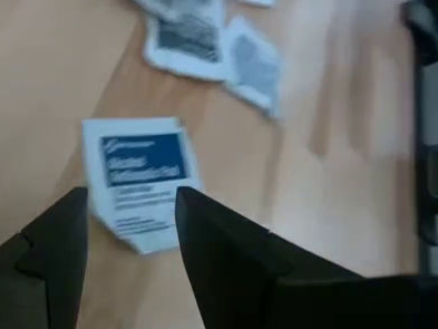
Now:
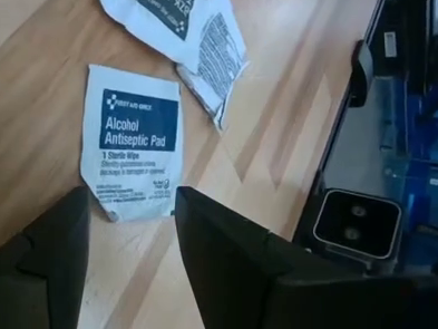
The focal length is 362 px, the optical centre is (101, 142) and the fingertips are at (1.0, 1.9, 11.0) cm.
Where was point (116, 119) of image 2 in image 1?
[119, 160]
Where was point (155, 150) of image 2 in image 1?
[168, 179]
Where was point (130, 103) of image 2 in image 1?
[131, 143]
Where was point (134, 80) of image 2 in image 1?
[129, 124]
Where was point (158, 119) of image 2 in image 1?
[164, 152]
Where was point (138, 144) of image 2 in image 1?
[149, 177]
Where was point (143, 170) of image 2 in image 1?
[159, 200]
